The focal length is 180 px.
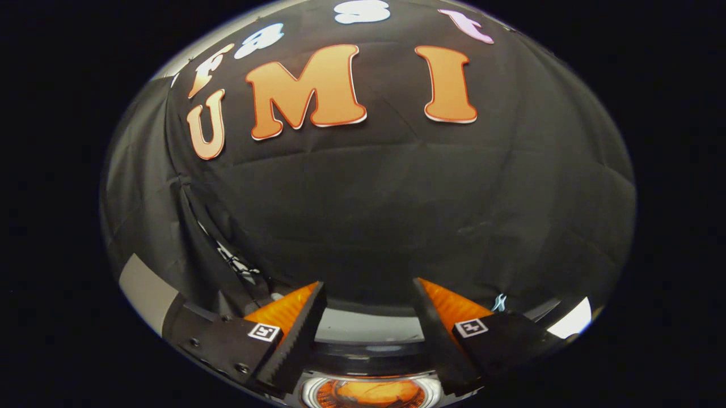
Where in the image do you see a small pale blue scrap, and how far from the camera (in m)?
[498, 303], 0.770 m

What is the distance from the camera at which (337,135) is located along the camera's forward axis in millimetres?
487

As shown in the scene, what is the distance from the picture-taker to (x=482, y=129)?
43.1cm

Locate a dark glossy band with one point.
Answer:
(368, 356)

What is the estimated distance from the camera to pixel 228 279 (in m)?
0.733

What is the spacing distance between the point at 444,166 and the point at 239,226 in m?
0.923

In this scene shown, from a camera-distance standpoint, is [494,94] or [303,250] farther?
[303,250]

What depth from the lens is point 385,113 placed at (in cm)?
44.6

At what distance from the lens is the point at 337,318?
2.602 ft

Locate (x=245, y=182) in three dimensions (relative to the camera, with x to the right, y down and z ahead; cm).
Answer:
(-47.1, -11.0, 58.4)

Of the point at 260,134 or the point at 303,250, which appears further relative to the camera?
the point at 303,250

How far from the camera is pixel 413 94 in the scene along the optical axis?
1.344 feet

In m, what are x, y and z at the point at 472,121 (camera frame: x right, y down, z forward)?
(0.314, -0.297, 0.425)

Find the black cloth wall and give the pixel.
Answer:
(396,216)

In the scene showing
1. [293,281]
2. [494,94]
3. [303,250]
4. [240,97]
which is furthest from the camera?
[293,281]

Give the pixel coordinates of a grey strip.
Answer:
[144, 290]

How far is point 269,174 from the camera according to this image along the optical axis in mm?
562

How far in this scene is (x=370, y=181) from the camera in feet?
1.818

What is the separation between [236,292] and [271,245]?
0.512 metres

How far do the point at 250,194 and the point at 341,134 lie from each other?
0.447 meters

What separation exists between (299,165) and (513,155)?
0.724m
